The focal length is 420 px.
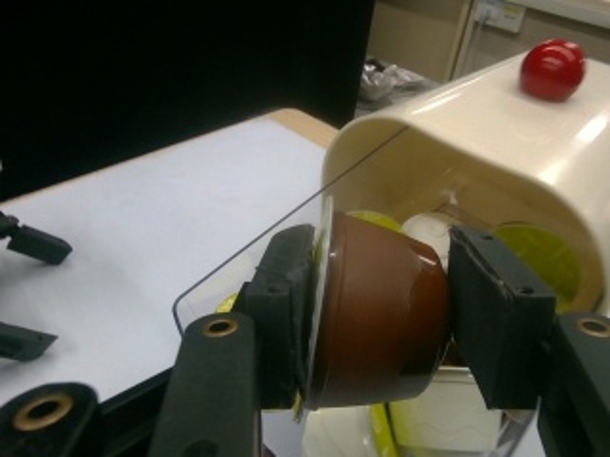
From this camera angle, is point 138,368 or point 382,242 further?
point 138,368

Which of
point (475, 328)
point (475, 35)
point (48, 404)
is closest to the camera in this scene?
point (48, 404)

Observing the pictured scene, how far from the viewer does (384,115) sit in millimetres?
155

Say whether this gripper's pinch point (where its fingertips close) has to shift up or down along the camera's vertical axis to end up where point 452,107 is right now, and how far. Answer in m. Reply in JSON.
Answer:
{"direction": "up", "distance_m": 0.053}

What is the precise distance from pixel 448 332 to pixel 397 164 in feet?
0.501

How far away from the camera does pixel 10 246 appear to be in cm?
34.6

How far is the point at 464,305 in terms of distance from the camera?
0.283 ft

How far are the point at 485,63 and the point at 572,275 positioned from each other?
62.81 inches

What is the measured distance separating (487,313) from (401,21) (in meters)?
1.865

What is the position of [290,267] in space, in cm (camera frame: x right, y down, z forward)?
(-0.3, 0.8, 8.2)

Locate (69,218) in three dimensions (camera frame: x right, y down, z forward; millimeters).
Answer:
(-224, -10, 417)

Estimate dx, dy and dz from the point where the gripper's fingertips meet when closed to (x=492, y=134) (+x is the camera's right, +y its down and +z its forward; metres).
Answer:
(0.047, -0.040, 0.030)

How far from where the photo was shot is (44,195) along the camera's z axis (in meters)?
0.443

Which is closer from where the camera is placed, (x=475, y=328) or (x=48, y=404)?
(x=48, y=404)

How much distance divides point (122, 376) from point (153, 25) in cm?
85.5

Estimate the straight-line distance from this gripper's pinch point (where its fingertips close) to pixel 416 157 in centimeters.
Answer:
14.6

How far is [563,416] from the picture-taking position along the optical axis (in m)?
0.064

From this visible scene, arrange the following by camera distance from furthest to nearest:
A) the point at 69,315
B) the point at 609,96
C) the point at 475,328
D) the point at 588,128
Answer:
the point at 69,315 → the point at 609,96 → the point at 588,128 → the point at 475,328

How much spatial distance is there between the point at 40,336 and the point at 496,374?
1.011 ft

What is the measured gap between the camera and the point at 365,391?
8.6cm

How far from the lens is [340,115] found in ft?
5.084

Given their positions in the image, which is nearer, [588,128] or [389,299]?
[389,299]

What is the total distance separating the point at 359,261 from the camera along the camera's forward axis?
8.7 centimetres

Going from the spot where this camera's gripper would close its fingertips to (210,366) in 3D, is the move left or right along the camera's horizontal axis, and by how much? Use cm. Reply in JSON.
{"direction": "left", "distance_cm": 3.2}

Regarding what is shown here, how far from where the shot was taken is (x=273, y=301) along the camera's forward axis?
0.238ft

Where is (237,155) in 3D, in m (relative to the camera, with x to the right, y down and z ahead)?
(-0.081, -0.090, 0.517)

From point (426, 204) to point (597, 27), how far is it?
141.7cm
